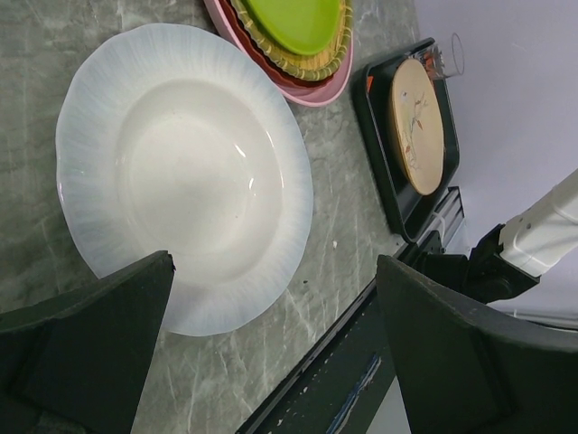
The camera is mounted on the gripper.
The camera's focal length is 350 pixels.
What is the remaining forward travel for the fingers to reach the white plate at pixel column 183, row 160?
about 3.7 in
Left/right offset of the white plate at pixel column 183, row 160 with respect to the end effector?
2.5 in left
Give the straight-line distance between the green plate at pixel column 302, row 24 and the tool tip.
about 9.6 in
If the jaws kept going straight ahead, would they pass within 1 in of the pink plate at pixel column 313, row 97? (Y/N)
N
